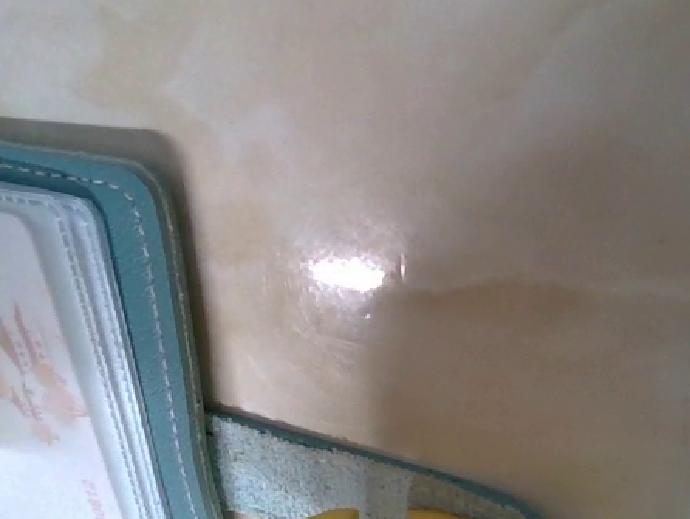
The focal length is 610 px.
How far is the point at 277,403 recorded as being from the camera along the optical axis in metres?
0.092

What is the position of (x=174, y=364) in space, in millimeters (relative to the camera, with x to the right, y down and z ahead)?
(-24, 15, 87)

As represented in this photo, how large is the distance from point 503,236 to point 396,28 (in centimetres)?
2.4

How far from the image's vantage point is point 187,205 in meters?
0.083

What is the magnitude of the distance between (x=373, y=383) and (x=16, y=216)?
0.173 ft

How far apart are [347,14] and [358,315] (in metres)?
0.035

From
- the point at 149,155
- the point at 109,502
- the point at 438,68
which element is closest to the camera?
the point at 438,68

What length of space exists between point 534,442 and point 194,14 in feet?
0.213

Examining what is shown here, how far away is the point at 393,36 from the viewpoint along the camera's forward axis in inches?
2.46

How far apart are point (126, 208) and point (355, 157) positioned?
0.031 metres

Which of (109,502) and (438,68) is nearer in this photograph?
(438,68)

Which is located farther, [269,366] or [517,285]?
[269,366]

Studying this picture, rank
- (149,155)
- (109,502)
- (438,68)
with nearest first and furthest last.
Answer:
(438,68), (149,155), (109,502)

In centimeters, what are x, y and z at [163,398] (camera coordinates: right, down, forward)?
(-2.7, 2.1, 9.0)

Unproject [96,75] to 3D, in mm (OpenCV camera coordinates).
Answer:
(-32, -23, 81)

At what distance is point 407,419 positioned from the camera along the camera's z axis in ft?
0.269

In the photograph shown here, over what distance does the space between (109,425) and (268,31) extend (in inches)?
2.53

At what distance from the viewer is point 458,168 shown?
65 millimetres

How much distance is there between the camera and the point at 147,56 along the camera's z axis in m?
0.076

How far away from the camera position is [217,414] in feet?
0.319

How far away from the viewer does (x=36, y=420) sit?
0.103 meters

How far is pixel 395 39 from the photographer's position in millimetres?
62
